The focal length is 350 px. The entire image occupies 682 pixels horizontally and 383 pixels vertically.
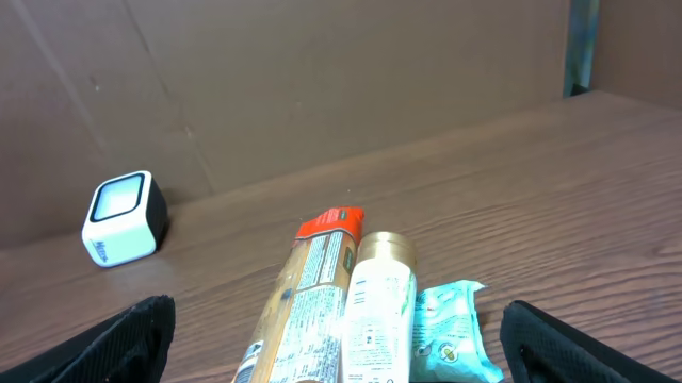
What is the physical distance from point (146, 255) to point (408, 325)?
0.420 m

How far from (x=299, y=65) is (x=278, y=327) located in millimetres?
427

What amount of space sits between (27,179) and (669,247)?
0.883 m

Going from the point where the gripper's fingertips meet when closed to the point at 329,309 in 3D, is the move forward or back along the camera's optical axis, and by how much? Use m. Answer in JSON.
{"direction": "forward", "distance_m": 0.151}

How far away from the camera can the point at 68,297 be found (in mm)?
451

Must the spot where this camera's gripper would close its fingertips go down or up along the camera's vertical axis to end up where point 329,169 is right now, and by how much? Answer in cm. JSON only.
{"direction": "up", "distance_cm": 7.0}

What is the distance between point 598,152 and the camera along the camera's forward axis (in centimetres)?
45.1

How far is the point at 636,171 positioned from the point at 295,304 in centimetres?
41.6

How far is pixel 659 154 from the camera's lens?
415 millimetres

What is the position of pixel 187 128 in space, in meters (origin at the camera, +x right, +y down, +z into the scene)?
(-0.255, -0.104, 0.581)

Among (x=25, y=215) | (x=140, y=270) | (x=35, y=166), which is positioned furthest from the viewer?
(x=25, y=215)

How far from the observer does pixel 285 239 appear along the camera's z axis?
448 millimetres

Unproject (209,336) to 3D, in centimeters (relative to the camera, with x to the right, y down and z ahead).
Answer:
(-12.5, 14.3, 33.4)

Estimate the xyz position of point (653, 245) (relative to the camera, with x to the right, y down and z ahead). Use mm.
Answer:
(279, 49, 302)

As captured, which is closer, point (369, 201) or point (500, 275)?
point (500, 275)

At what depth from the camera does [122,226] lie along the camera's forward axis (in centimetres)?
47.0

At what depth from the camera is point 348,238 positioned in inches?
13.17

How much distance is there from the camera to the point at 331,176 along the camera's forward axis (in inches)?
22.88

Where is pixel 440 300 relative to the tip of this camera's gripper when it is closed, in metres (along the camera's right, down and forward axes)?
(0.078, 0.049, 0.166)

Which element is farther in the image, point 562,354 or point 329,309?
point 329,309

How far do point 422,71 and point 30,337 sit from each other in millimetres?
648

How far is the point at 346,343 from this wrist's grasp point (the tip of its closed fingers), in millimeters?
146

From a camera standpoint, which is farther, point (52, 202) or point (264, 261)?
point (52, 202)

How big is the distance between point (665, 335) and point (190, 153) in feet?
2.059

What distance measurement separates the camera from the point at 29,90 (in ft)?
1.735

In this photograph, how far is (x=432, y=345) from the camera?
0.789 ft

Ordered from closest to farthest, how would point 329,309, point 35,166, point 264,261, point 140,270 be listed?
point 329,309
point 264,261
point 140,270
point 35,166
